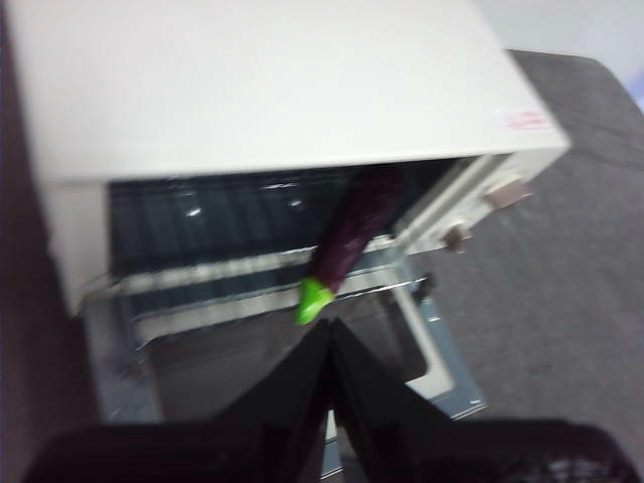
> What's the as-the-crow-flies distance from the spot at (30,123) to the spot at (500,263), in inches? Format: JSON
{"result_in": 20.0}
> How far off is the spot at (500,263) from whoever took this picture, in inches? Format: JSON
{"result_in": 22.4}
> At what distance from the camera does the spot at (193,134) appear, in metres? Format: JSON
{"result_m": 0.224}
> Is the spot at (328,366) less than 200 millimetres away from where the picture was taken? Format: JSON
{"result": true}
